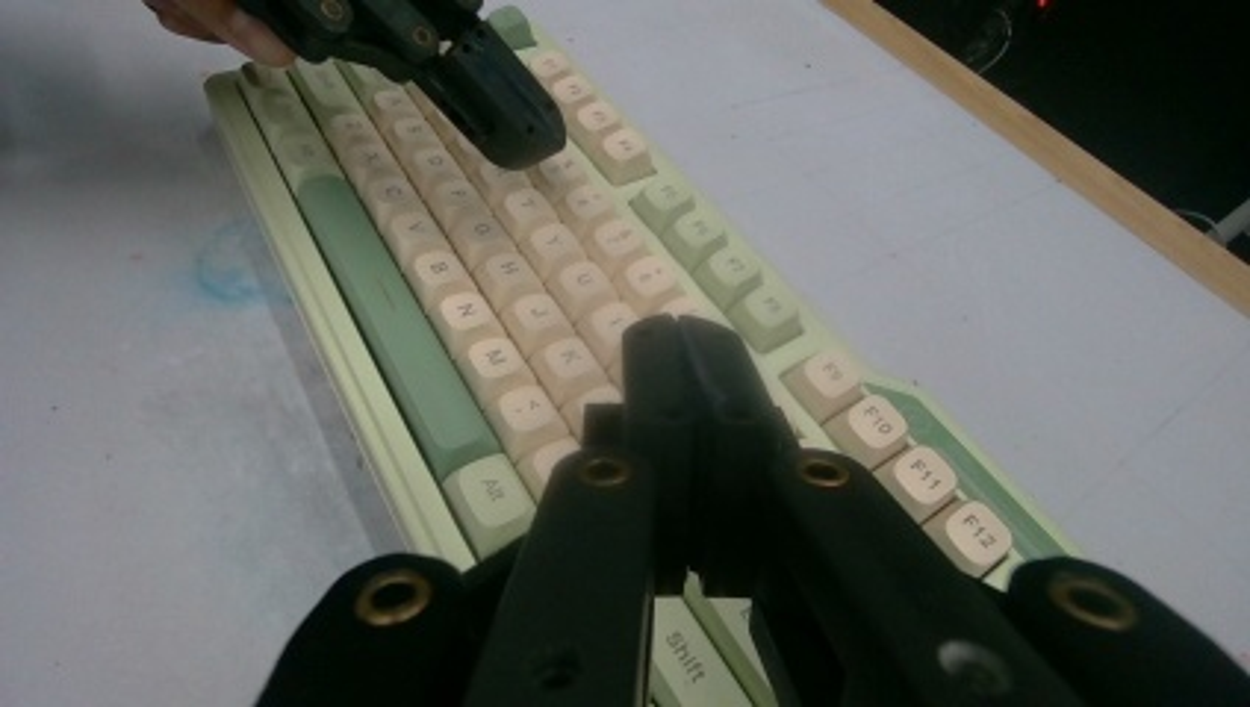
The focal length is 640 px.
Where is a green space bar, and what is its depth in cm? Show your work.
Pixel: (431, 396)
Opposite edges: (366, 335), (416, 309)
Apparent span = sqrt((416 - 366)^2 + (335 - 309)^2) = 56 px
Physical span ≈ 1.6 cm
Depth = focal length * physical span / apparent span = 640 * 1.6 / 56 = 18.3 cm
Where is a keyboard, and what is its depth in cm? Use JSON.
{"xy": [476, 272], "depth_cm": 20.3}
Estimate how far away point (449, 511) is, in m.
0.162
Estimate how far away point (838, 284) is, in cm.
27.3
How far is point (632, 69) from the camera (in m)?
0.346
